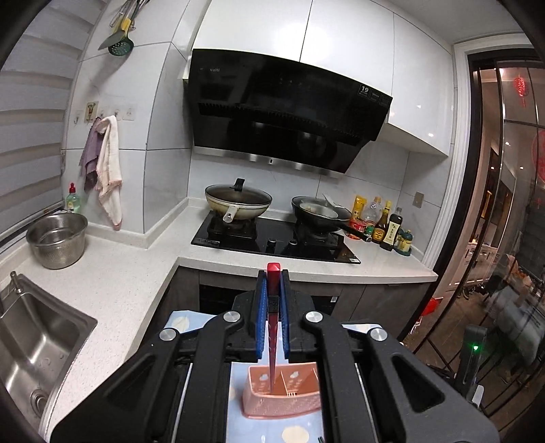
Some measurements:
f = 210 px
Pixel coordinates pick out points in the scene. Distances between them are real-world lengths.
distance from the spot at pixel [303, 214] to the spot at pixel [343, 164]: 42.1 centimetres
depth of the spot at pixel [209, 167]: 116.9 centimetres
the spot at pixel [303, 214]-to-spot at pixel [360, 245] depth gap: 16.8 centimetres
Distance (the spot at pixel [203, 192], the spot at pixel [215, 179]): 10.7 centimetres
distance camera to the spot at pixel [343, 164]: 113.2 centimetres
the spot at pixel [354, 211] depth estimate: 131.4 centimetres
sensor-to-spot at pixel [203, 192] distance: 121.5 centimetres
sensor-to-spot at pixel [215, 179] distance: 119.7 centimetres
